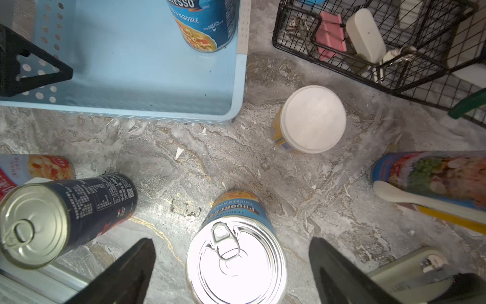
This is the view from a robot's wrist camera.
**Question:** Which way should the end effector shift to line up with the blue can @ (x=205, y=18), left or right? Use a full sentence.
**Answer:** The side of the gripper that the blue can @ (x=205, y=18) is on is the left.

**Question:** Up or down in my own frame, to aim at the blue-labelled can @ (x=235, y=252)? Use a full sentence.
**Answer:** Seen from the hand camera, aiming at the blue-labelled can @ (x=235, y=252) calls for a shift down.

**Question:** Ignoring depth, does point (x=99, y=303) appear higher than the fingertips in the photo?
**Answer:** No.

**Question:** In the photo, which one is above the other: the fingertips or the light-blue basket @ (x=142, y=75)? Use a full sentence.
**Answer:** The light-blue basket @ (x=142, y=75) appears above the fingertips in the photo.

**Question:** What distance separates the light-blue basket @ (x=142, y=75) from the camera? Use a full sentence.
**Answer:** The light-blue basket @ (x=142, y=75) has a depth from the camera of 10.6 inches.

